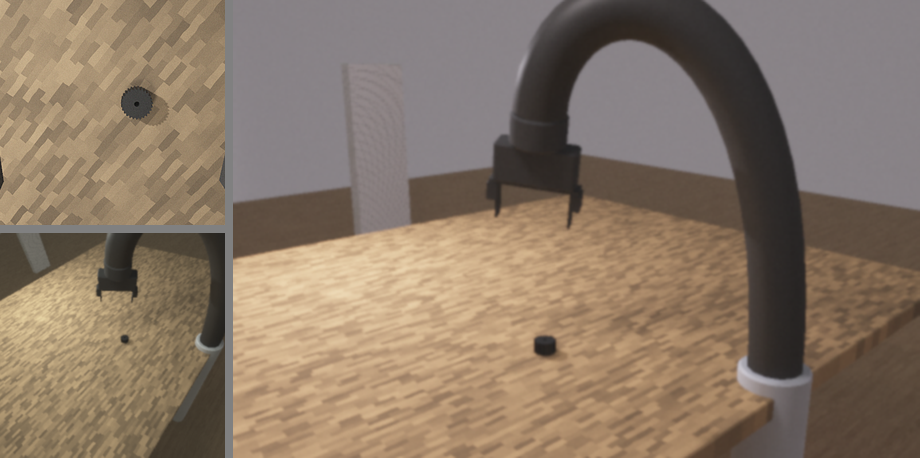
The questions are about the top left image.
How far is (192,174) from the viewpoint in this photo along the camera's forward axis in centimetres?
32.0

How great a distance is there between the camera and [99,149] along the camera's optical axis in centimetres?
31.8

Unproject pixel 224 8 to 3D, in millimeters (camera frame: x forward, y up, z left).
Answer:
(279, 100, -107)

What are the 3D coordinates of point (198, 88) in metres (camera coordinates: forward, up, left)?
(0.298, 0.024, -0.087)

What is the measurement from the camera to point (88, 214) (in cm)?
33.7

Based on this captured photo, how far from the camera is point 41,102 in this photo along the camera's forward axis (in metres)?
0.31

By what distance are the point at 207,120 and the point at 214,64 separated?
58 millimetres

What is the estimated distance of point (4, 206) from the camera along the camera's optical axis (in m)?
0.34

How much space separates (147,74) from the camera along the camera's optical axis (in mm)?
296

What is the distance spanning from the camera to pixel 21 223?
1.128 feet

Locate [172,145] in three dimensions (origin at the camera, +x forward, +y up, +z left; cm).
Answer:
(31.3, -3.5, -6.4)

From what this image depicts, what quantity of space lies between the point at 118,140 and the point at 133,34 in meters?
0.11

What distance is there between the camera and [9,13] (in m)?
0.29

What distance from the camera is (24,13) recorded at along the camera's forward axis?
28.6 centimetres

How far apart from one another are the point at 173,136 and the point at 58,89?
5.22 inches
